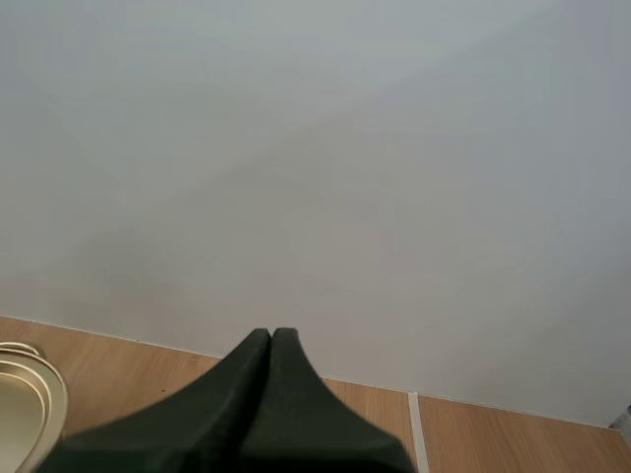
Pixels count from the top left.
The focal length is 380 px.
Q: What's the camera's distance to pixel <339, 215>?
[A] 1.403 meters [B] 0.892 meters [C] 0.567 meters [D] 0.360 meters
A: D
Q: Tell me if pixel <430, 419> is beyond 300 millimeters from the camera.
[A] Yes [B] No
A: A
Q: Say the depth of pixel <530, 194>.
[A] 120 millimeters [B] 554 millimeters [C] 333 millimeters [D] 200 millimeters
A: C
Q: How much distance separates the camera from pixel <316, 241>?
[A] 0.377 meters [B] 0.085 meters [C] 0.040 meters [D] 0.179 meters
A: A
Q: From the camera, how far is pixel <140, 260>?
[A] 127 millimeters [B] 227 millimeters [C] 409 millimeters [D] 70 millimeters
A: C
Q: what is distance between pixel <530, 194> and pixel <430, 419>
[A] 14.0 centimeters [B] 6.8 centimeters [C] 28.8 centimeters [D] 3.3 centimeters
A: C
